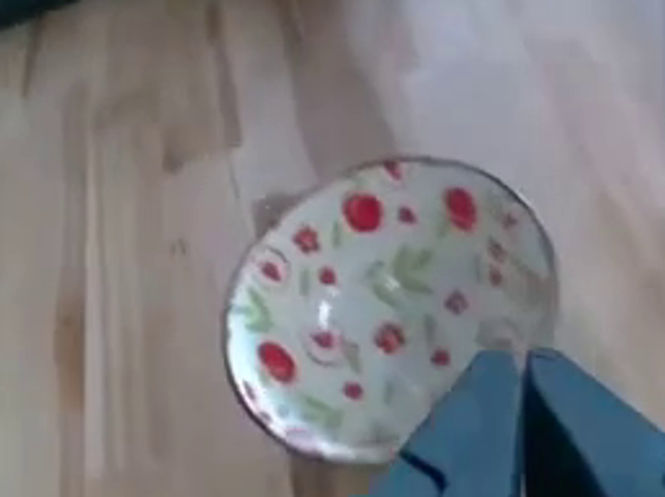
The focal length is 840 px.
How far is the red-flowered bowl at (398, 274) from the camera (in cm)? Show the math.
Actual size ≈ 12.2 cm
Opposite edges: (246, 404), (517, 198)
Size in the image = √((517 − 246)² + (404 − 198)²) = 340 px
Distance from the camera = focal length × actual size ÷ size in the image = 840 × 12.2 ÷ 340 = 30.1 cm
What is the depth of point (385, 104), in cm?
42.2
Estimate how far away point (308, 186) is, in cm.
40.3
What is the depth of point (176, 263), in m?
0.396
